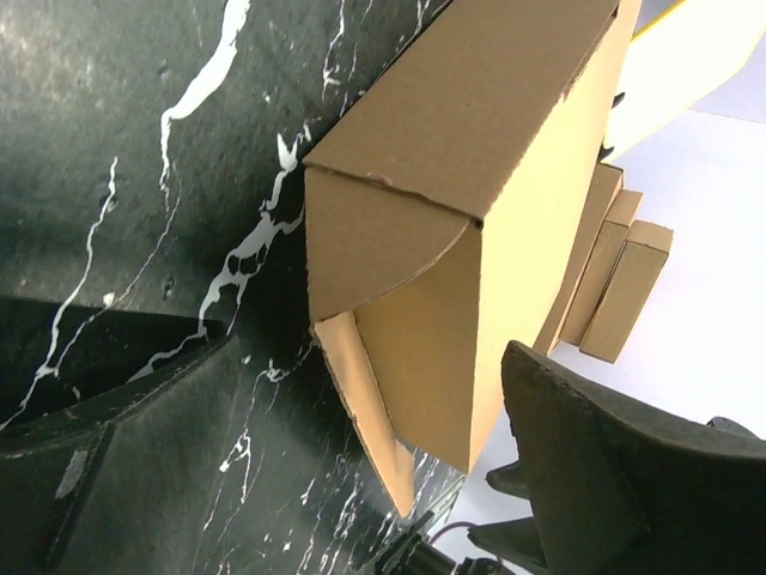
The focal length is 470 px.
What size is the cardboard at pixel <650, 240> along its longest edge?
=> 19.8 cm end to end.
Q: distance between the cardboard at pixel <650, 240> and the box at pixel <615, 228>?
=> I get 4.7 cm.
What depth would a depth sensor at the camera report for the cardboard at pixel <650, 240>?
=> Maybe 59.4 cm.
